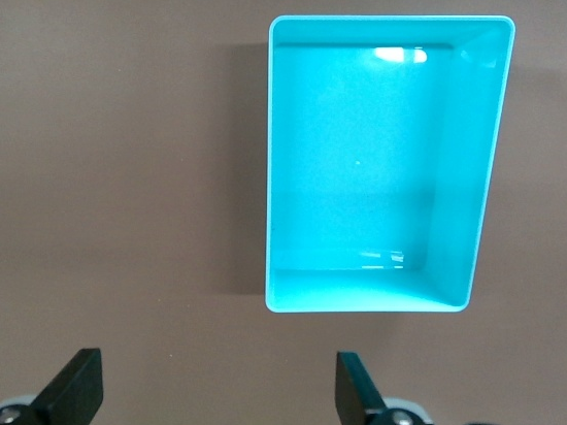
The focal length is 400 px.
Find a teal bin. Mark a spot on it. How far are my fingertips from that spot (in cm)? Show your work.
Where the fingertips would meet: pixel (222, 360), depth ≈ 16.4 cm
Teal bin: pixel (387, 102), depth ≈ 50.6 cm
Ahead = object depth - fingertip depth = 50.6 - 16.4 = 34.2 cm
Right of the fingertips ≈ 18.7 cm
Down from the fingertips ≈ -20.3 cm
Straight-line distance = √(ahead² + right² + down²) = √(34.2² + 18.7² + (-20.3)²) = 43.9 cm
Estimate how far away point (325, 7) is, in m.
0.475
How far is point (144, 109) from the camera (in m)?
0.508
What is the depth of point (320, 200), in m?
0.541
